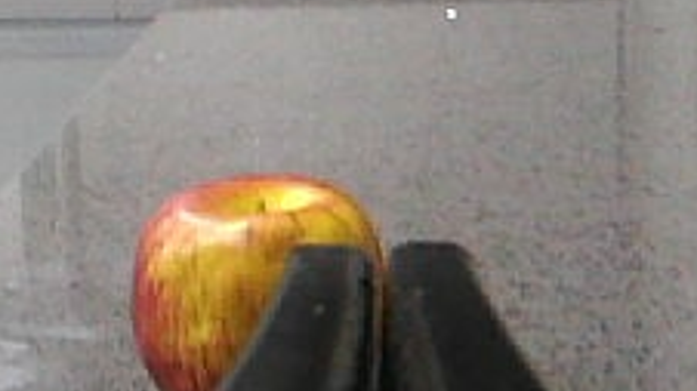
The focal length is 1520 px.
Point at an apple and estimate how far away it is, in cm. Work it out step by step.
Pixel: (214, 247)
Edges: (137, 339), (334, 185)
Apparent size = √((334 − 137)² + (339 − 185)²) = 250 px
Physical size ≈ 7.0 cm
Distance = focal length × physical size ÷ apparent size = 1520 × 7.0 ÷ 250 = 42.6 cm
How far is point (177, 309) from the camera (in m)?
0.411
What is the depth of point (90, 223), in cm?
59.8
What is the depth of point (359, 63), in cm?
81.8
